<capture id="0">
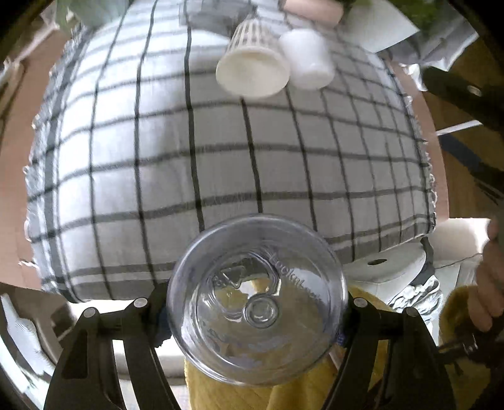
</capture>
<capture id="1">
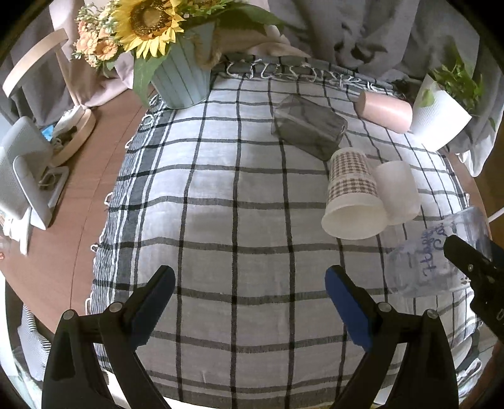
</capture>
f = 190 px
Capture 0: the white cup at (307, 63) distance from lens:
15.6 cm
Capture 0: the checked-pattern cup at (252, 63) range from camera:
14.1 cm
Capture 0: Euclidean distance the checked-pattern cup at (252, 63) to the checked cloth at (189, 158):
11.2 cm
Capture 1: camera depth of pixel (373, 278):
18.4 cm
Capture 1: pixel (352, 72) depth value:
32.6 cm
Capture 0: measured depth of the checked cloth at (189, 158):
17.8 cm
